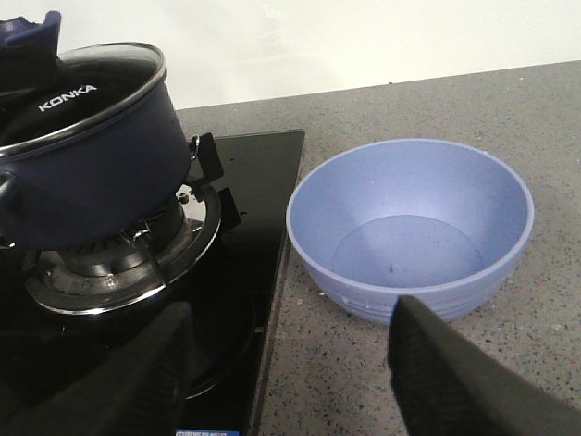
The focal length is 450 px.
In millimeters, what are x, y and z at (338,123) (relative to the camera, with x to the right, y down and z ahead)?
(56, -110, 527)

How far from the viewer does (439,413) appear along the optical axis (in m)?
0.085

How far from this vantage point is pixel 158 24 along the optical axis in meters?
0.556

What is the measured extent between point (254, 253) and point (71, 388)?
0.991 ft

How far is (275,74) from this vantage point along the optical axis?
0.588 metres

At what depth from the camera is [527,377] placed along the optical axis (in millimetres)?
261

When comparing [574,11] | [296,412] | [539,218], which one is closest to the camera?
[296,412]

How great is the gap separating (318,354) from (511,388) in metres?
0.234

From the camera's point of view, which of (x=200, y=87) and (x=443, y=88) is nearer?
(x=443, y=88)

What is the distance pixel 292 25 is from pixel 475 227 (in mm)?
348

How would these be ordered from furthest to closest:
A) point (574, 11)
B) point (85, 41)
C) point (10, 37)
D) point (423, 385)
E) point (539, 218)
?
point (85, 41) > point (574, 11) > point (539, 218) > point (10, 37) > point (423, 385)

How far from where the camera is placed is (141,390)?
7.9 centimetres

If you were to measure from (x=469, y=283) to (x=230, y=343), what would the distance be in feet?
0.539

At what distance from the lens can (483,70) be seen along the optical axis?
0.566 metres

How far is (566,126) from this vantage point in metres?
0.440

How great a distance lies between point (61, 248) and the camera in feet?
1.075

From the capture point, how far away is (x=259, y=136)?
531 millimetres

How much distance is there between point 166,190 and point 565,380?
285mm

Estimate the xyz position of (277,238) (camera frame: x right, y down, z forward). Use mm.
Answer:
(-11, 17, 388)

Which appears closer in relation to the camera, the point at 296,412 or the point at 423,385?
the point at 423,385

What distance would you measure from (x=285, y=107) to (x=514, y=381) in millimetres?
535

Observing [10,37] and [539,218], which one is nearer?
[10,37]

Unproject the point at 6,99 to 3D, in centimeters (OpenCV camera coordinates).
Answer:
(-19.1, -8.0, 30.8)
